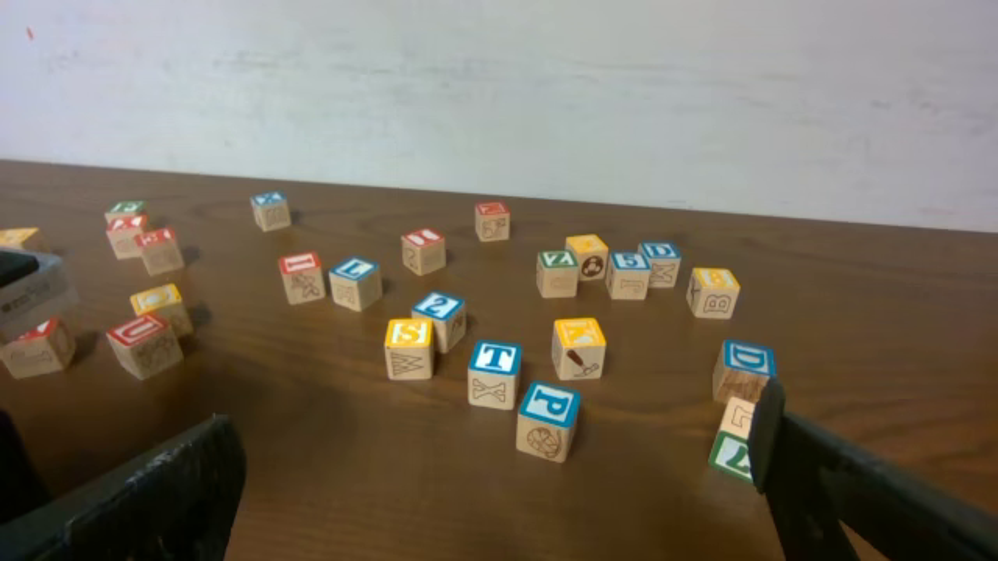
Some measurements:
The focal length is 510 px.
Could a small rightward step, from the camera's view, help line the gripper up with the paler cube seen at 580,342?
Yes
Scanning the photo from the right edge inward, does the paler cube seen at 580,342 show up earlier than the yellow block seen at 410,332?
Yes
